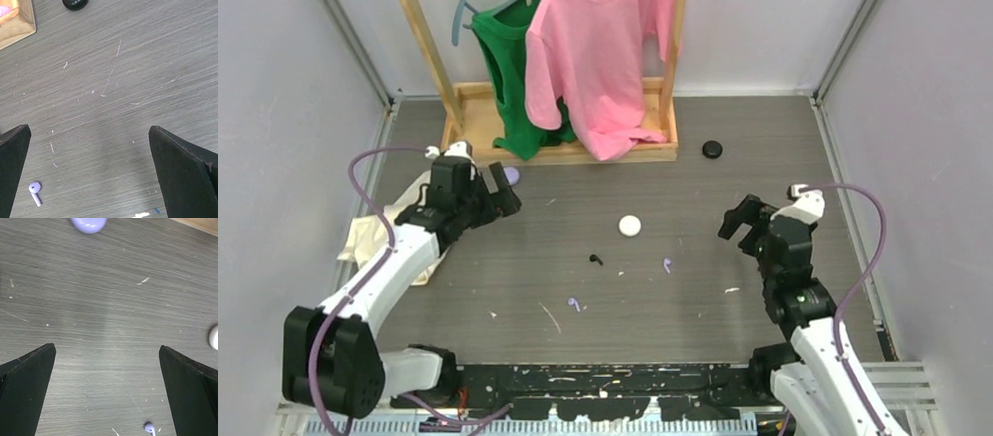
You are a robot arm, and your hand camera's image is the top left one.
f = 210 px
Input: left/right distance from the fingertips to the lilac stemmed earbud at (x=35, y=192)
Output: 3.1 inches left
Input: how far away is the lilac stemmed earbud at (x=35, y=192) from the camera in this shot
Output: about 11.7 inches
